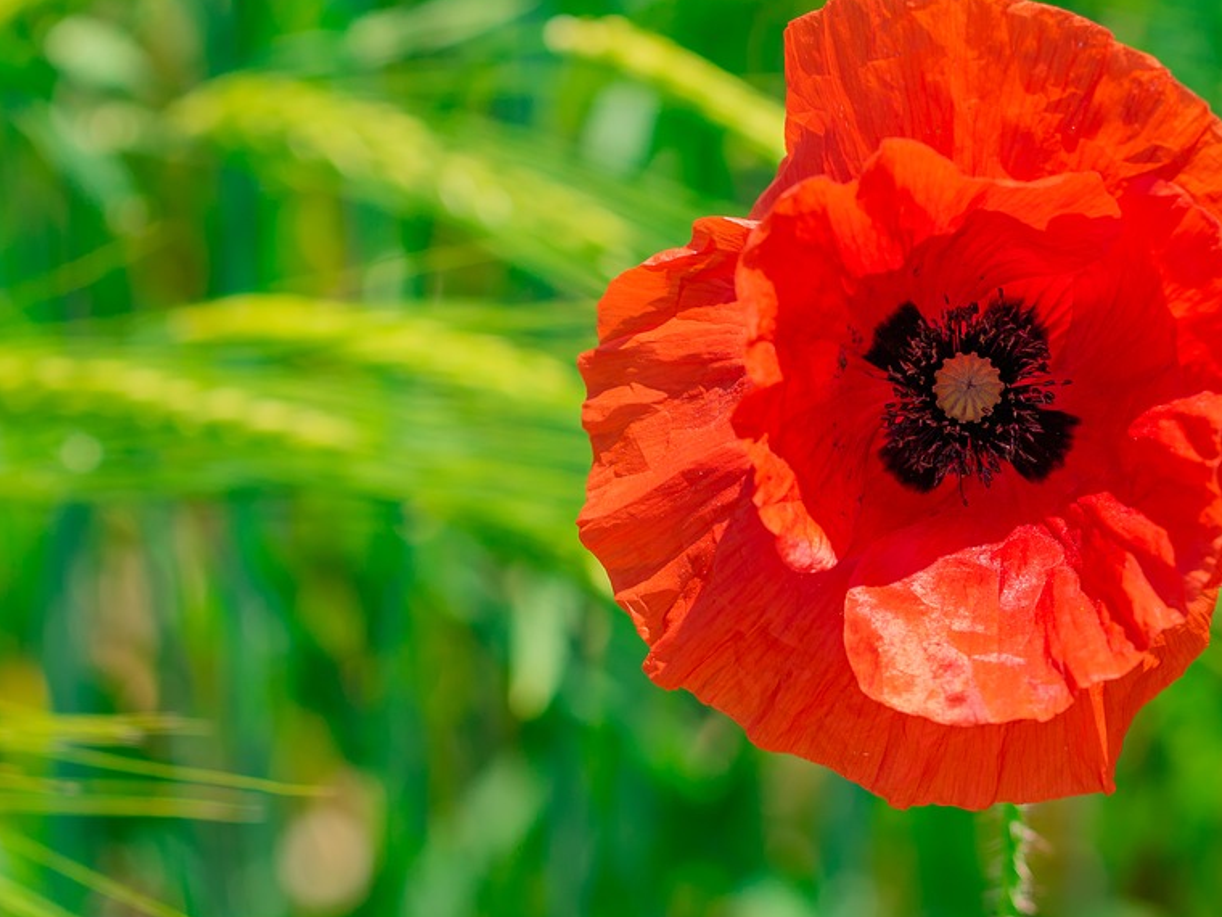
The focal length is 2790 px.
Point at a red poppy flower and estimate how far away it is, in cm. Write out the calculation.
Location: (965, 402)
Endpoints: (774, 744), (1156, 63)
Span in the image = √((1156 - 774)² + (744 - 63)²) = 781 px
True span ≈ 7.1 cm
Distance from the camera = focal length × true span / span in the image = 2790 × 7.1 / 781 = 25.4 cm
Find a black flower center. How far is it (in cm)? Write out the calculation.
Location: (968, 394)
Endpoints: (877, 335), (1065, 457)
Span in the image = √((1065 - 877)² + (457 - 335)²) = 224 px
True span ≈ 2.2 cm
Distance from the camera = focal length × true span / span in the image = 2790 × 2.2 / 224 = 27.4 cm
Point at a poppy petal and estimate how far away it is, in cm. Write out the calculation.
Location: (865, 727)
Endpoints: (660, 641), (1116, 752)
Span in the image = √((1116 - 660)² + (752 - 641)²) = 469 px
True span ≈ 4.2 cm
Distance from the camera = focal length × true span / span in the image = 2790 × 4.2 / 469 = 25.0 cm
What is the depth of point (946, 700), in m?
0.242
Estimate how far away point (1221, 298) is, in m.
0.244
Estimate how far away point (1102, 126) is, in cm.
25.7
